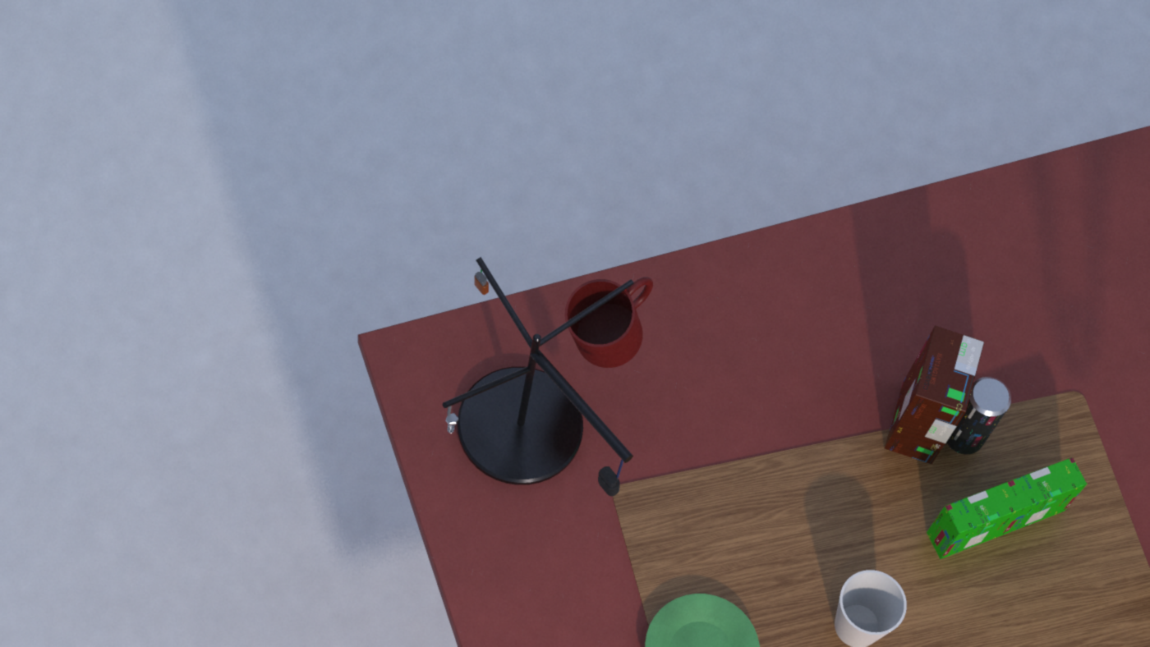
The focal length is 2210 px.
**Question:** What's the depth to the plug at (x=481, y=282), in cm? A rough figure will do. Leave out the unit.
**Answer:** 258

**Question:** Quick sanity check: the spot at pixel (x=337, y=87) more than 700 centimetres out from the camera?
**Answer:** no

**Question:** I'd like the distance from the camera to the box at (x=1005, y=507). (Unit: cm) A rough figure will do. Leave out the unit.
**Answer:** 270

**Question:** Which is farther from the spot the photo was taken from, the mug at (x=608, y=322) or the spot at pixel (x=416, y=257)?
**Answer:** spot at pixel (x=416, y=257)

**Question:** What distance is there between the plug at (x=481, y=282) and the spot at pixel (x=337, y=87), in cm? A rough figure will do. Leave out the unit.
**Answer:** 152

